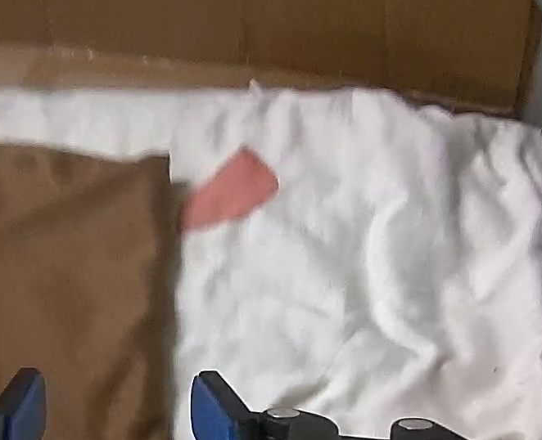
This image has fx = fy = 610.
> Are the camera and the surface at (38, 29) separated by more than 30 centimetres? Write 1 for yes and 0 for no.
1
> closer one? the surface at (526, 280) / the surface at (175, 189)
The surface at (526, 280).
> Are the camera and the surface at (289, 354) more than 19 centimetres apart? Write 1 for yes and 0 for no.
1
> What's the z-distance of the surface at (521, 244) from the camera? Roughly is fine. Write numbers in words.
Thirty-five centimetres.
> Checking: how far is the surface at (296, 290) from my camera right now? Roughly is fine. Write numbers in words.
Thirty-five centimetres.
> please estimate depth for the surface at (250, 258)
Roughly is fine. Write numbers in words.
Thirty-seven centimetres.
